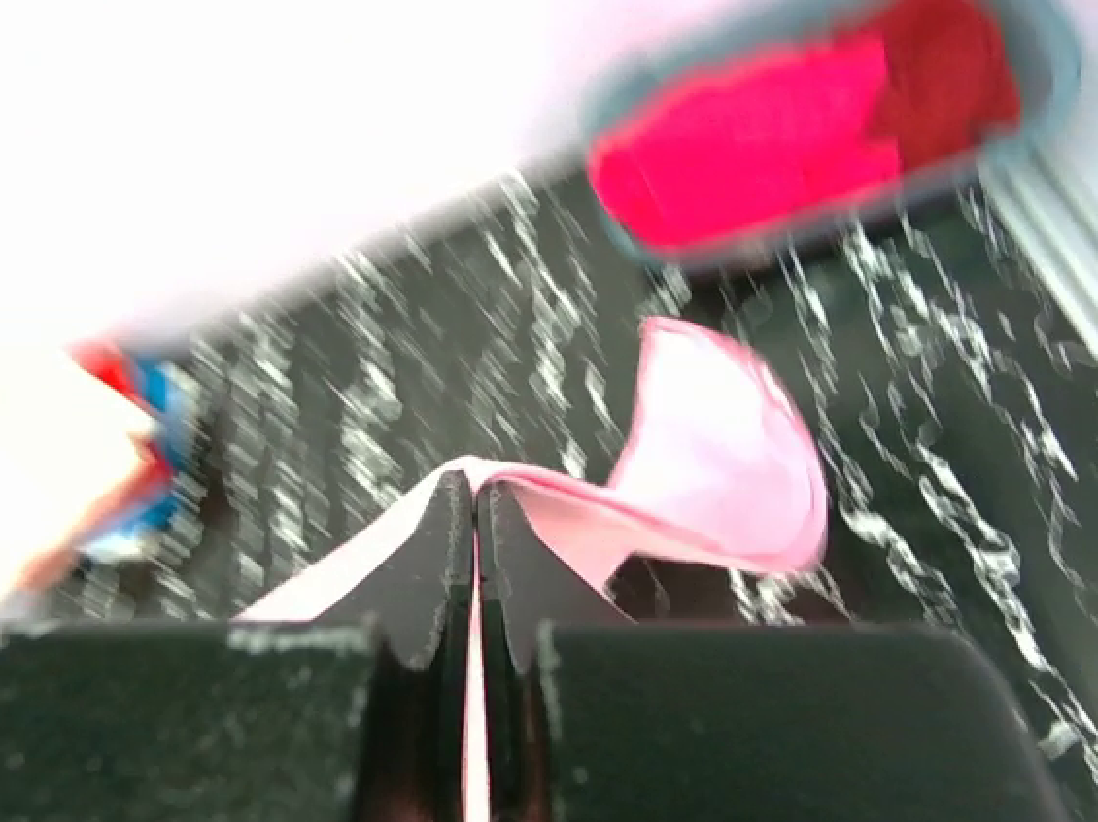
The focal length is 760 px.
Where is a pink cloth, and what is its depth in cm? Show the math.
Position in the image: (741, 146)
Edge pixels: (599, 196), (875, 102)
Apparent size = √((875 - 599)² + (196 - 102)²) = 292 px
Actual size ≈ 23.5 cm
Distance = focal length × actual size / apparent size = 760 × 23.5 / 292 = 61.2 cm
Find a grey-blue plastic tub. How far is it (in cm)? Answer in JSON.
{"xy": [793, 14], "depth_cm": 68.3}
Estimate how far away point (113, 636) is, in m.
0.034
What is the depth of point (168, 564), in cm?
85.7
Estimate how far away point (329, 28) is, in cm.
64.7
